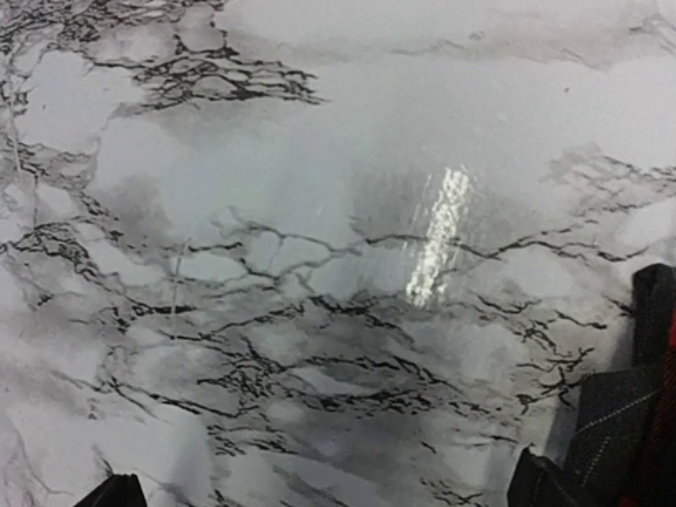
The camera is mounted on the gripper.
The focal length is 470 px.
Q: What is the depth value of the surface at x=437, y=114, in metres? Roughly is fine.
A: I'd say 0.14 m.
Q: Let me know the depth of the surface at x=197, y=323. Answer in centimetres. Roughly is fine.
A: About 13 cm from the camera.
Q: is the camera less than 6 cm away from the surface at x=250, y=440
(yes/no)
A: no
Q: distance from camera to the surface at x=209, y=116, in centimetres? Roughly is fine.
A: Close to 14 cm.
